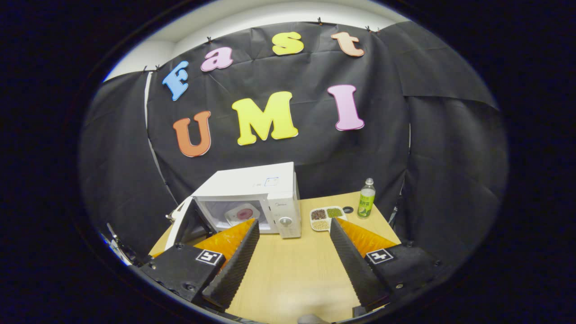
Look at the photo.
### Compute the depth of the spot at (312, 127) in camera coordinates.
0.763 m.

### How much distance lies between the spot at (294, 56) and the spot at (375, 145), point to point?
0.782 m.

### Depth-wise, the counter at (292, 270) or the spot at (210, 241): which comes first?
The spot at (210, 241).

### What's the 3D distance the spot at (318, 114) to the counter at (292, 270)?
0.825 m.

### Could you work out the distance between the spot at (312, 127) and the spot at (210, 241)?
0.765 m.

